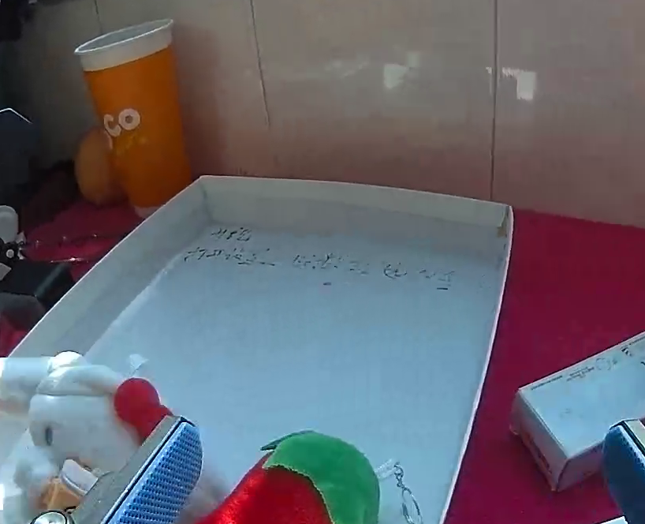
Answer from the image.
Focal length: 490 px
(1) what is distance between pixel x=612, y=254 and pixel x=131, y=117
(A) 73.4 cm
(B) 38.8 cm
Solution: B
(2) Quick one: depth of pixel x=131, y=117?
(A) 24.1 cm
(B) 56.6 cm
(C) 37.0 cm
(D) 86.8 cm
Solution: C
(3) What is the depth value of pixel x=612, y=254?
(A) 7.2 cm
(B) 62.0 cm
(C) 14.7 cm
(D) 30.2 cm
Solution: D
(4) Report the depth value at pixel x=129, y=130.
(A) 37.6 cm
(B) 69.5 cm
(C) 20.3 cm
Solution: A
